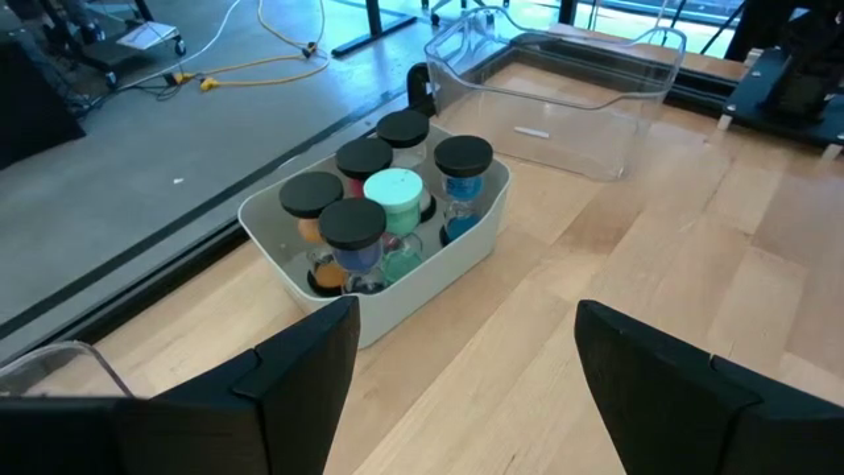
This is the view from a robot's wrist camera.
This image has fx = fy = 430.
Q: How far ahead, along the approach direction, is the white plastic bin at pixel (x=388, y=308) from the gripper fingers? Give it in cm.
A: approximately 18.8 cm
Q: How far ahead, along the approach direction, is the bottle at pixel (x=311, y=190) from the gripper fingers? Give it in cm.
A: approximately 21.2 cm
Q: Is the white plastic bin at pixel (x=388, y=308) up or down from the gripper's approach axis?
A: down
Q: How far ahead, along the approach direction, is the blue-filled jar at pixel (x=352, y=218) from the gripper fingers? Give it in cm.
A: approximately 18.4 cm
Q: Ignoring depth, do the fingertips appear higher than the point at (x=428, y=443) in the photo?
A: yes
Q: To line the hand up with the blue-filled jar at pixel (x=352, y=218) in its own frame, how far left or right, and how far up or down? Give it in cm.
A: 6.1 cm to the left; 3.0 cm down
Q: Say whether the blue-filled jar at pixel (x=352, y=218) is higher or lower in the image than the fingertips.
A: higher
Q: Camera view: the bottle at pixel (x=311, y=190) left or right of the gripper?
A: left
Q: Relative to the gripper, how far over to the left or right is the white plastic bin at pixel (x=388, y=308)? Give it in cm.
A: 3.9 cm to the left
